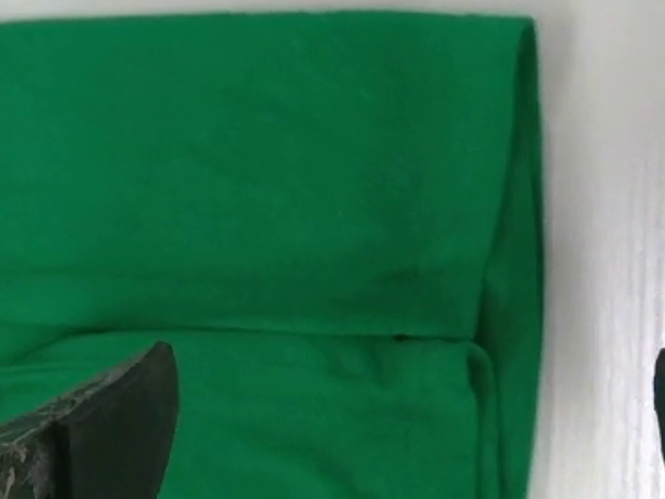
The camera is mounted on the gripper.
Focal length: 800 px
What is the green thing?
A folded piece of cloth

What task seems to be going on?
The gripper seems to be folding or handling a green cloth on a pale surface.

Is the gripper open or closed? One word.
Open

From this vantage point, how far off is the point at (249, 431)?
10.2 inches.

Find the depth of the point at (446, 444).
9.5 inches.

